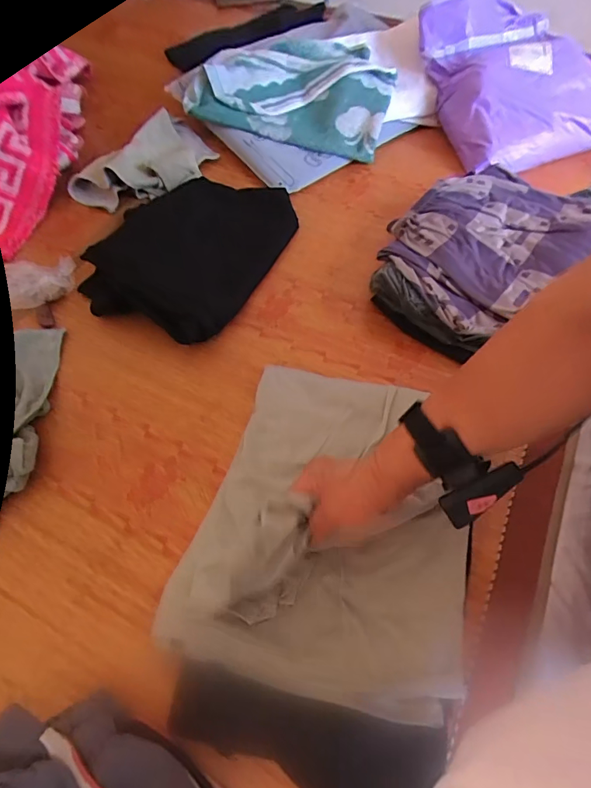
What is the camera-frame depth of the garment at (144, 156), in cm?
79.2
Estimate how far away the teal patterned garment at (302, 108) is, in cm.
85.7
